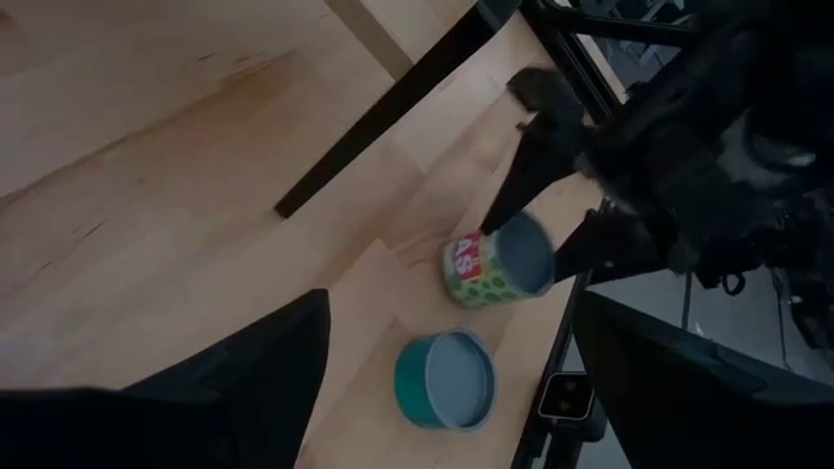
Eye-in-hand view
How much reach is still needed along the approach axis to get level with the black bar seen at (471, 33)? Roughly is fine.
5 cm

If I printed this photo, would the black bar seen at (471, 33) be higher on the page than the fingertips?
yes

